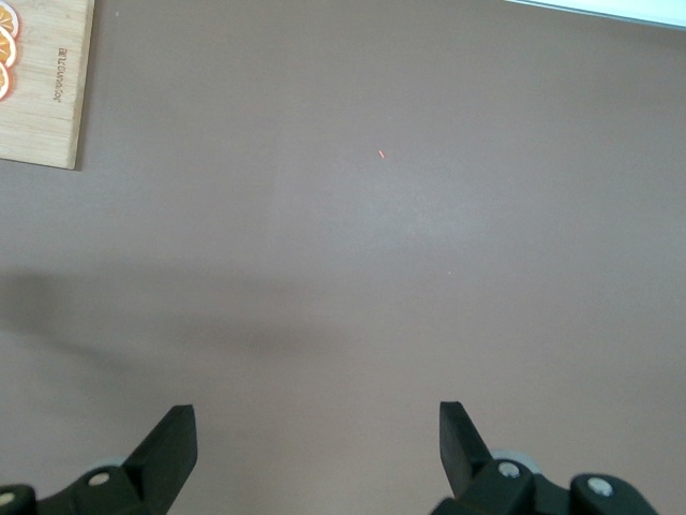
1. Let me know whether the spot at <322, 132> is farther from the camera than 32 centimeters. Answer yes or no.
yes
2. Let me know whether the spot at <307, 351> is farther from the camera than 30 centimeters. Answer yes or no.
yes
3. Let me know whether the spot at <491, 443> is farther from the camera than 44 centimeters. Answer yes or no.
yes
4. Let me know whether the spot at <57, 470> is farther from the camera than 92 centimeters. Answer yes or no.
no
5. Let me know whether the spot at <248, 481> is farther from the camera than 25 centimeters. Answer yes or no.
yes
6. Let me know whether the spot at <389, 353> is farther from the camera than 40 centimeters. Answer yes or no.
yes
